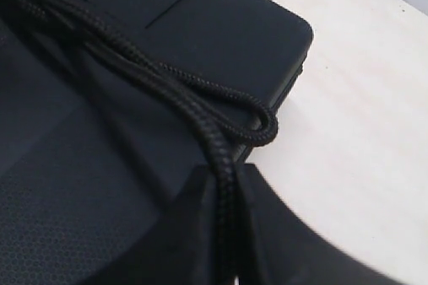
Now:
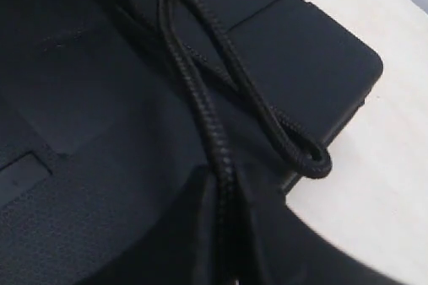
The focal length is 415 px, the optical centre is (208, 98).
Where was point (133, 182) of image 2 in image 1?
[67, 198]
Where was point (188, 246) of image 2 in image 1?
on the gripper
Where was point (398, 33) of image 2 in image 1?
[342, 2]
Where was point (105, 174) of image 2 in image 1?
[36, 195]
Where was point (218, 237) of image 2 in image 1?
on the gripper
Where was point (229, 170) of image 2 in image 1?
on the gripper
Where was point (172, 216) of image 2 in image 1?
on the gripper
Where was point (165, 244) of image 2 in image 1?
on the gripper
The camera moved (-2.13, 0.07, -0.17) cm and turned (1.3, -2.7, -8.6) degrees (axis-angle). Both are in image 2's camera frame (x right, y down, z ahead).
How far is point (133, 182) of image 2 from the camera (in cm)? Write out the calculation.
Match in image 1: (67, 198)
Lens distortion: small
Without the rotation = (67, 198) rotated by (-1.3, 2.7, 8.6) degrees = (74, 186)
Parallax in x = 74 − 133 = -59 px
Pixels from centre = 74 − 208 = -134 px
Depth = (focal length × move right − pixels from centre × move ahead) / parallax = (415 × (-2.13) − (-134) × (-0.17)) / (-59) = (-883.95 − 22.78) / (-59) = -906.73 / (-59) = 15.4 cm
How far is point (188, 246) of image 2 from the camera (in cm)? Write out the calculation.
Match in image 1: it moves with the camera, so can't triangulate
Depth ≈ 7.4 cm
